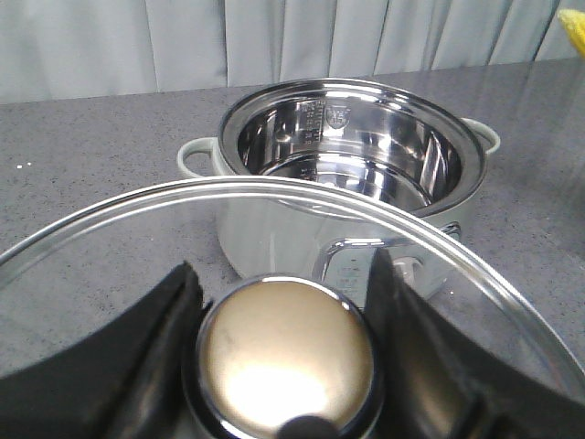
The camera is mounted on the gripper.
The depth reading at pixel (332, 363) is 3.7 in.
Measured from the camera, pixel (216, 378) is 3.5 in away.
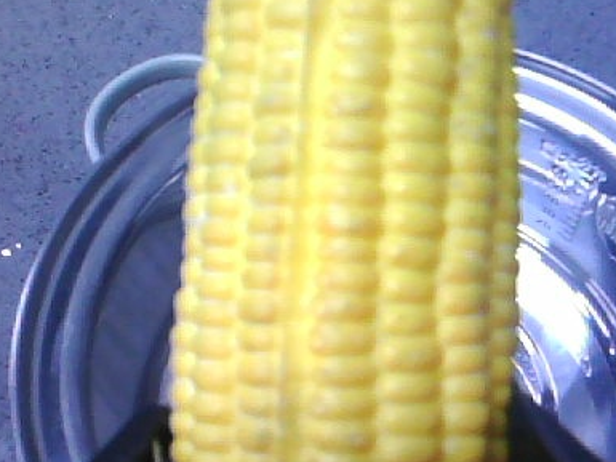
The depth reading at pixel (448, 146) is 3.7 in.
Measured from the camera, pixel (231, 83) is 3.8 in away.
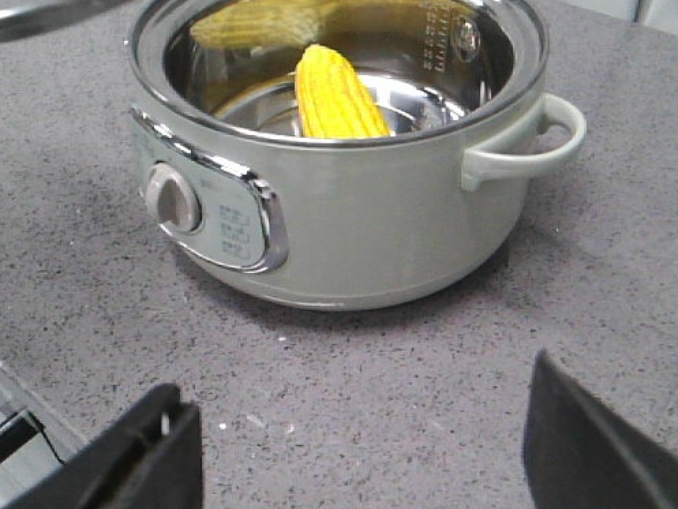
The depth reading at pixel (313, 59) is 17.6 in.
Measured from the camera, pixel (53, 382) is 14.9 in away.
